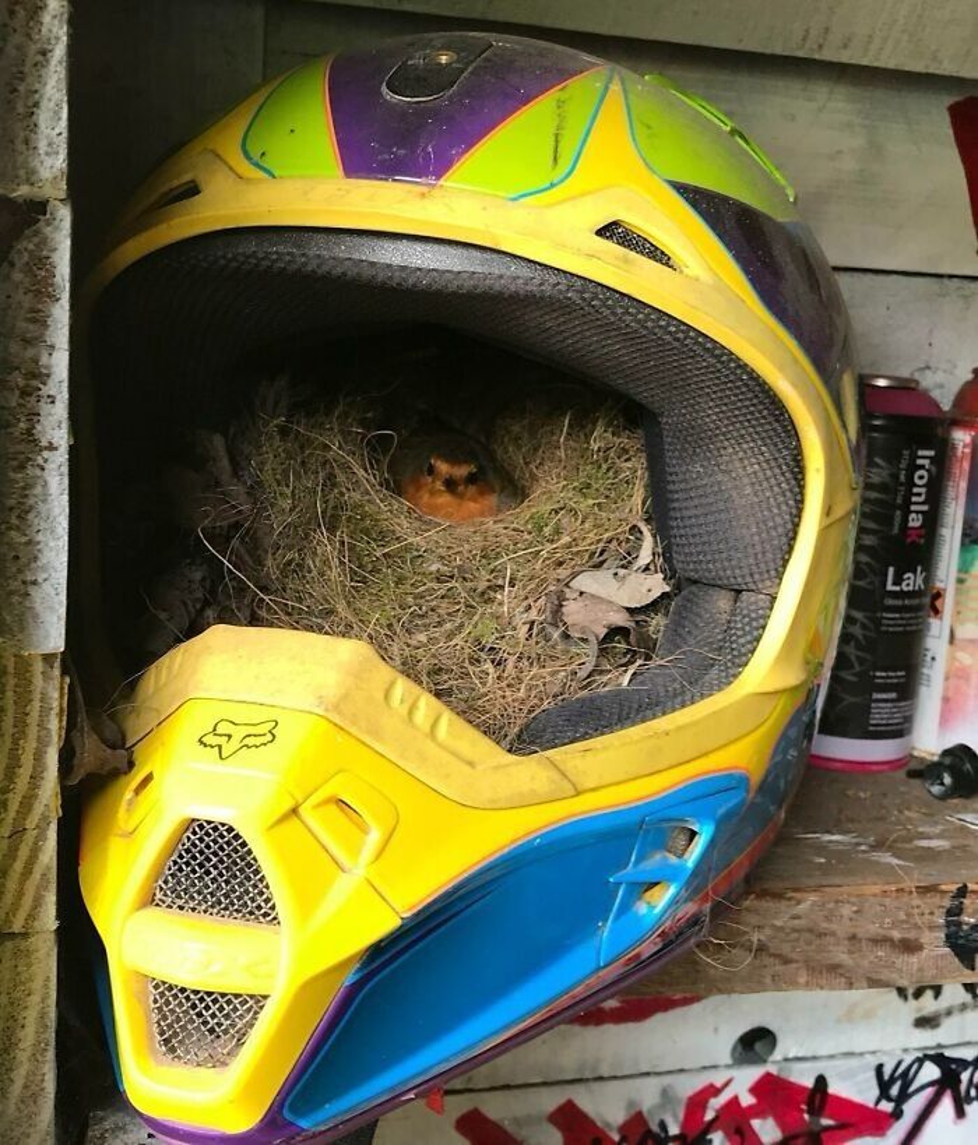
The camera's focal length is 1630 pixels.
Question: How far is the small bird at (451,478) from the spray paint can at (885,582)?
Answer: About 18.9cm.

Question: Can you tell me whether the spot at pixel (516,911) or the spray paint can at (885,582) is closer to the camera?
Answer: The spot at pixel (516,911) is closest.

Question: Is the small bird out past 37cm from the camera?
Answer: Yes

